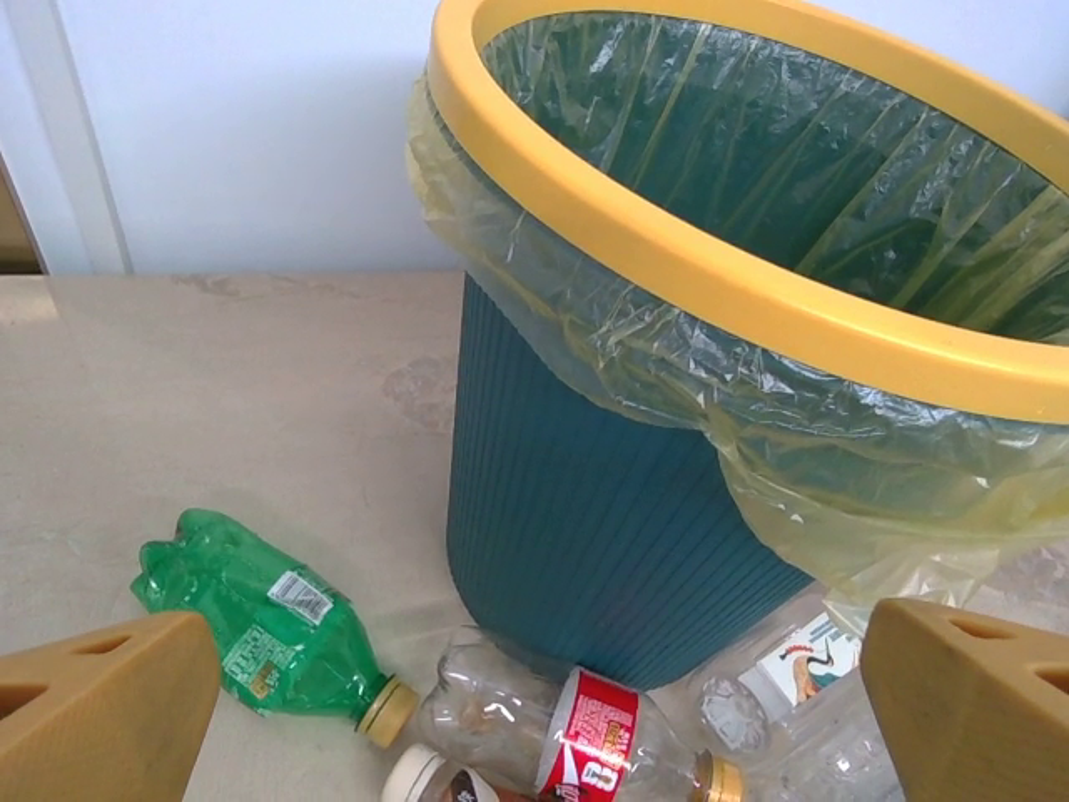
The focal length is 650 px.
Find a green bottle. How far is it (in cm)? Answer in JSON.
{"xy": [269, 627], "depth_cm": 33.0}
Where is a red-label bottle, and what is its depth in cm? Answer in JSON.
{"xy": [585, 736], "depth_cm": 29.8}
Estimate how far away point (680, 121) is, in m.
0.347
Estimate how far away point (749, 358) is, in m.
0.144
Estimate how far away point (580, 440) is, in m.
0.223
